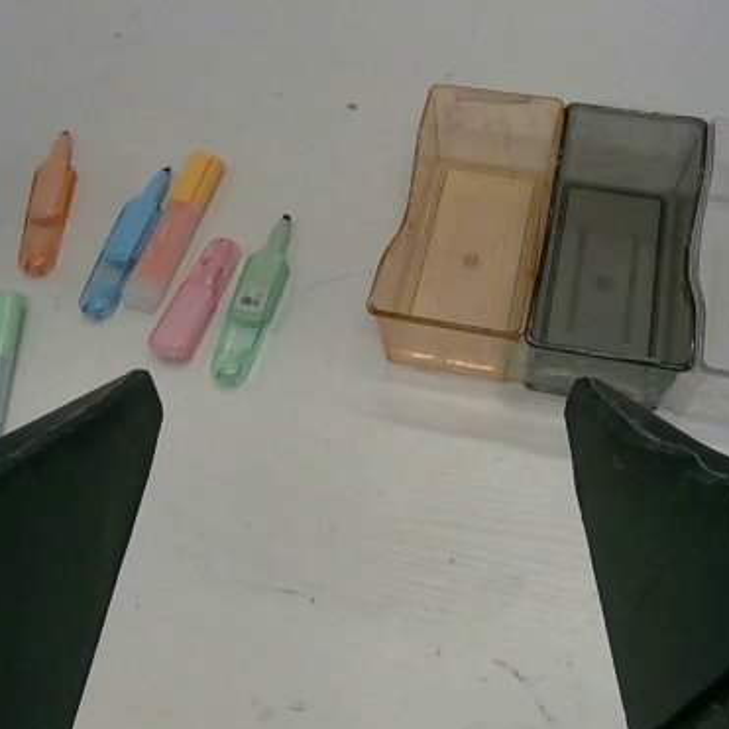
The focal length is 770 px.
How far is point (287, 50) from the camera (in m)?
0.58
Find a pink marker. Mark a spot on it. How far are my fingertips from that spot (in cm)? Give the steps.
Where the fingertips would meet: pixel (360, 394), depth: about 14.9 cm
Pink marker: pixel (181, 327), depth: about 46.0 cm
Ahead = object depth - fingertip depth = 46.0 - 14.9 = 31.1 cm
Right of the fingertips: about -12.0 cm
Down from the fingertips: about -0.5 cm
Distance = sqrt(ahead^2 + right^2 + down^2) = sqrt(31.1^2 + (-12.0)^2 + (-0.5)^2) = 33.3 cm
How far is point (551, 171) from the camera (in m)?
0.44
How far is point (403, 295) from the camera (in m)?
0.46
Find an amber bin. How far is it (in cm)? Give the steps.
Position in the image: (452, 291)
Edges: (438, 368), (487, 91)
Size in the image = sqrt((487 - 438)^2 + (368 - 91)^2) = 281 px
Real size: about 16.6 cm
Depth = focal length * real size / size in the image = 770 * 16.6 / 281 = 45.5 cm
